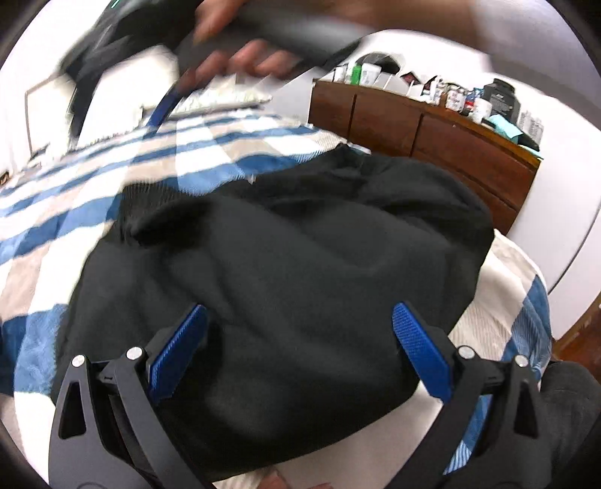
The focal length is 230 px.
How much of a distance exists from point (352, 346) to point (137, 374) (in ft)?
0.319

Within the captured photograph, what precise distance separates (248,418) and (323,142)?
0.733 meters

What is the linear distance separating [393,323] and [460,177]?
821 mm

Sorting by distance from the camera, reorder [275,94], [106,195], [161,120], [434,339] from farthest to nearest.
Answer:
1. [275,94]
2. [106,195]
3. [161,120]
4. [434,339]

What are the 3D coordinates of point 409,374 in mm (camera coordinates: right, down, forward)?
(58, 69, 98)

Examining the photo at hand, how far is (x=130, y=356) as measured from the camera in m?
0.059

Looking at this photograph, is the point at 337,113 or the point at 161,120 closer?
the point at 161,120

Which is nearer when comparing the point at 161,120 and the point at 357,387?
the point at 357,387

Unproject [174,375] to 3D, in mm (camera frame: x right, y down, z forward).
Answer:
(-48, 50, 68)

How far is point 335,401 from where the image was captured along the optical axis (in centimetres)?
9.0

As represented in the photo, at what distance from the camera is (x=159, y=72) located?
3.315 ft

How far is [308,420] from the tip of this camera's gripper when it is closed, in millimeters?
66

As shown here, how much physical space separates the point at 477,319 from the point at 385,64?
126.9 cm

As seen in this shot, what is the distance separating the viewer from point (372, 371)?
0.323 feet

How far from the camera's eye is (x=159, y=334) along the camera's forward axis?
0.253 feet

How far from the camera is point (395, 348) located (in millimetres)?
105

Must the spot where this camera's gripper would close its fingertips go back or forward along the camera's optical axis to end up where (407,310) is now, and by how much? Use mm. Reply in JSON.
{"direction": "back", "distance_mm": 31}

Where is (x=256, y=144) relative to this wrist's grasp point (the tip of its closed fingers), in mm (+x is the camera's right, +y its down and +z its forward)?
(-130, -329, 506)

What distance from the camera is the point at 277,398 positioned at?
8.8 cm

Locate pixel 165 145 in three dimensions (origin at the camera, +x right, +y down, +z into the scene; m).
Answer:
(-0.472, -0.345, 0.657)

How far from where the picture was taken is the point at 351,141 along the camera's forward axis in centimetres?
108.9

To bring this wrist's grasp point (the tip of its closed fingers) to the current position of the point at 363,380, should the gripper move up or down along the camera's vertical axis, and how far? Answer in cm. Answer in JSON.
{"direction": "down", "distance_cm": 3.2}

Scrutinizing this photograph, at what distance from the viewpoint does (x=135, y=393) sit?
0.044 m

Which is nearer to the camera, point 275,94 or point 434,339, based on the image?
point 434,339

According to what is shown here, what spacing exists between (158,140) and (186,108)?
1.465ft

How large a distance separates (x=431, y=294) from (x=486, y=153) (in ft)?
2.497

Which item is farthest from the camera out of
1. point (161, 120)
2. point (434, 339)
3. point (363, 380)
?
point (161, 120)
